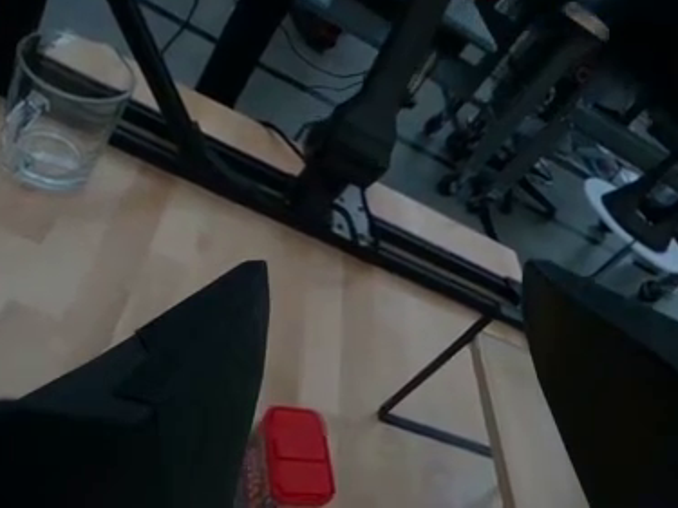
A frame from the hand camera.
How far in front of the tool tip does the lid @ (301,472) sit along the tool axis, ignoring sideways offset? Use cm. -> 20.2 centimeters
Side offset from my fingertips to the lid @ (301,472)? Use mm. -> 38 millimeters left
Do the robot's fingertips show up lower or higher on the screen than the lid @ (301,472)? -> higher
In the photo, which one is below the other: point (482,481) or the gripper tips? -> point (482,481)
